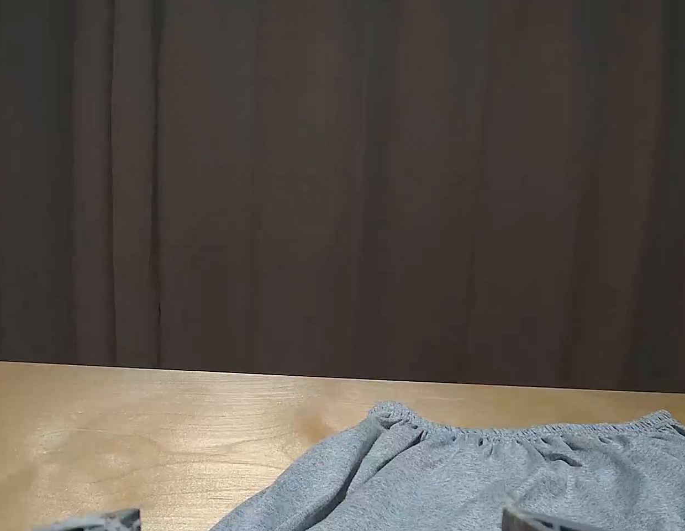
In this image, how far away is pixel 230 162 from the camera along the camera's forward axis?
112.0 cm

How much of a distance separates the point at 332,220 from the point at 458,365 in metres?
0.42

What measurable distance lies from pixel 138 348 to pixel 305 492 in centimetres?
95.2

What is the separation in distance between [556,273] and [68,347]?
107.0cm

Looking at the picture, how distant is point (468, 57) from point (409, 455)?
38.52 inches

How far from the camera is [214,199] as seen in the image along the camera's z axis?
1.12 m

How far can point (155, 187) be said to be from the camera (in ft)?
3.64

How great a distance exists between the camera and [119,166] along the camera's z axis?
108.3 cm

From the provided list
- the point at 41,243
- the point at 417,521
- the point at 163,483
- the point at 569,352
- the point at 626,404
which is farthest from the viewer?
the point at 569,352

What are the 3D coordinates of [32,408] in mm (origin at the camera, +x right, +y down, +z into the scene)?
(-247, 107, 396)

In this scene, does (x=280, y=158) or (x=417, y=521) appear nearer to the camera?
(x=417, y=521)

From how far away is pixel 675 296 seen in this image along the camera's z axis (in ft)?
3.79

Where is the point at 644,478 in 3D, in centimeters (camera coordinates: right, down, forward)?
(18.7, 12.5, 30.2)

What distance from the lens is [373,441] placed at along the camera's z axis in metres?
0.34

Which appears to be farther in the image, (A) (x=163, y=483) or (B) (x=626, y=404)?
(B) (x=626, y=404)

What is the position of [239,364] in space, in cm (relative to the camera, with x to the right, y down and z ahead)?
(-22.7, 20.9, 116.2)

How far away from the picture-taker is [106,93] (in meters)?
1.07

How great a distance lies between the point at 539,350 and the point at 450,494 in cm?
97.2

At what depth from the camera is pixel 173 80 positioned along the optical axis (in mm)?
1095

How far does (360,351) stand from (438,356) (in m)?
0.17

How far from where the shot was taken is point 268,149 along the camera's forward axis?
1124 mm

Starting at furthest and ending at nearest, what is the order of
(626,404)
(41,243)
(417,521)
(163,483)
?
(41,243) → (626,404) → (163,483) → (417,521)
